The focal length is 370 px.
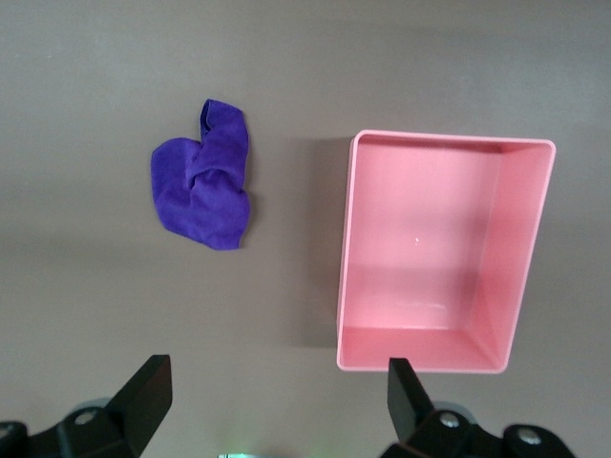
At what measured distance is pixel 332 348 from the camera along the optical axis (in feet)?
2.006

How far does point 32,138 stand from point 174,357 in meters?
0.389

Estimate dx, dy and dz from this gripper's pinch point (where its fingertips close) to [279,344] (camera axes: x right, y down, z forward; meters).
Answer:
(-0.036, 0.129, 0.444)

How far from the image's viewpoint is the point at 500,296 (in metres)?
0.529

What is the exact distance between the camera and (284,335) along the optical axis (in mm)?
603

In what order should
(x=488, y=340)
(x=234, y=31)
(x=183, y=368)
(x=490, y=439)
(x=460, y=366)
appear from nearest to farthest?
1. (x=490, y=439)
2. (x=234, y=31)
3. (x=460, y=366)
4. (x=488, y=340)
5. (x=183, y=368)

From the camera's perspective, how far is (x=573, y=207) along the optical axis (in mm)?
556

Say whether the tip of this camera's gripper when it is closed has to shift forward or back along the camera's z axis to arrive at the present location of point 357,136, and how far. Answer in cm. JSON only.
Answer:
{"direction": "forward", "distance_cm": 26.6}

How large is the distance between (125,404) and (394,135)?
0.397 metres

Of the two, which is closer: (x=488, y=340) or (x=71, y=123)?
(x=71, y=123)

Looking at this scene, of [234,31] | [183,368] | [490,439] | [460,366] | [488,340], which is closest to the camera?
[490,439]

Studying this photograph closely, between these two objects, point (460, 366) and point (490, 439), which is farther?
point (460, 366)

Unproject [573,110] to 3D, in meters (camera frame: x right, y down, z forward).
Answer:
(0.376, -0.171, 0.518)

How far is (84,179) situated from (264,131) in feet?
0.889

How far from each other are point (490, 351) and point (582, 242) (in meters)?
0.228

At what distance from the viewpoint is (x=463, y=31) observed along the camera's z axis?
48.8cm

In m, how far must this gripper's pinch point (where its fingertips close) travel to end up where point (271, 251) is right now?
0.405

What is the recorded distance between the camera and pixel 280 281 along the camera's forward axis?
0.579m

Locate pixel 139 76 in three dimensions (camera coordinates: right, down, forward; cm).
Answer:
(-22.7, -20.8, 49.5)

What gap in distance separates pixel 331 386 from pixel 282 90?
484 mm

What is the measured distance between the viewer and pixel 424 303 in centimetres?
59.3

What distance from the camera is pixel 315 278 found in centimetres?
57.7

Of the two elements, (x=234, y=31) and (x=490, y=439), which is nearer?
(x=490, y=439)

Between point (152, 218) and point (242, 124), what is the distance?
19.6 centimetres

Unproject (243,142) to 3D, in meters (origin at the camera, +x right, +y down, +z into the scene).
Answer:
(-0.088, -0.122, 0.511)

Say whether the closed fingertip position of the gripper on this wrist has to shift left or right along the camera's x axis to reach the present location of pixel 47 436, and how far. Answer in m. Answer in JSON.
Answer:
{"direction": "left", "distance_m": 0.063}

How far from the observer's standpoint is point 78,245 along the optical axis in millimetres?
556
